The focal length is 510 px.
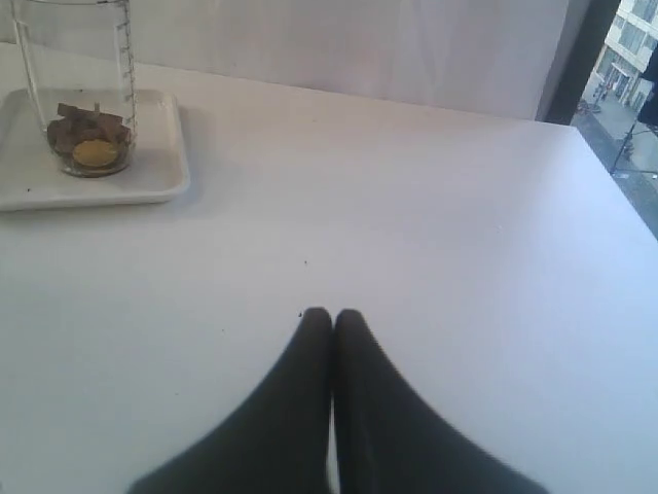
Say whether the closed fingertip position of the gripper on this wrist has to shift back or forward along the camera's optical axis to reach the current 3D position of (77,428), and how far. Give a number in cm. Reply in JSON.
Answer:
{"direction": "forward", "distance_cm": 13.8}

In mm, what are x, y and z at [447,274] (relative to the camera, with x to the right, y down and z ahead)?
(92, 38, 387)

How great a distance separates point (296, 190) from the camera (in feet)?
1.51

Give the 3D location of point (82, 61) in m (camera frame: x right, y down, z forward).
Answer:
(-0.184, -0.123, 0.385)

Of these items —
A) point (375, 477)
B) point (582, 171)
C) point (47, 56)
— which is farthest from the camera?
point (582, 171)

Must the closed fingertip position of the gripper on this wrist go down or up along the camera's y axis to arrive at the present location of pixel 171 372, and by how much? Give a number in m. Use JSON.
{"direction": "down", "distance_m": 0.050}

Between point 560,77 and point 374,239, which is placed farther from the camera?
point 560,77

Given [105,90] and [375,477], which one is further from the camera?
[105,90]

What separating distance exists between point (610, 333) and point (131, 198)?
372mm

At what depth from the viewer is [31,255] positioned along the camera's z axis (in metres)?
0.36

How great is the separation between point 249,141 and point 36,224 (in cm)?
21.9

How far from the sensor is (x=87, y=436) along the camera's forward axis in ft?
0.84

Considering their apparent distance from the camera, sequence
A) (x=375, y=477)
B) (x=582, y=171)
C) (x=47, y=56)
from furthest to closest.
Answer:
1. (x=582, y=171)
2. (x=47, y=56)
3. (x=375, y=477)

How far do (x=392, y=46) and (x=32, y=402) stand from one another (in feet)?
1.75

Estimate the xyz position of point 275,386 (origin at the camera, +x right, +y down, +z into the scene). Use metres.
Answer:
(-0.009, 0.026, 0.082)

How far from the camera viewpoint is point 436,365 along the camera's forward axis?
12.35 inches

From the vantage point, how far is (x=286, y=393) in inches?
3.15

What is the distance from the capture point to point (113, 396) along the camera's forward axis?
0.28 metres

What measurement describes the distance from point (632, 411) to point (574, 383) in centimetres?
3.4

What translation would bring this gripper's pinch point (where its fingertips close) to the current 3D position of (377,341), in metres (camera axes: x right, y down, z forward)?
(0.031, 0.041, 0.205)

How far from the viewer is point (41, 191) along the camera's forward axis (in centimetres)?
41.8

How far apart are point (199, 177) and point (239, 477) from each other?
427 mm

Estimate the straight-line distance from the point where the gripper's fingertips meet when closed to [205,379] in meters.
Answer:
0.19

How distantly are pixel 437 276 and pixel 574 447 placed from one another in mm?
143

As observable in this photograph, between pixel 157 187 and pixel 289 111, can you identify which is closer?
pixel 157 187

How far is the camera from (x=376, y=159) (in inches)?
20.86

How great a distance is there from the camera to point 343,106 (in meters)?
0.64
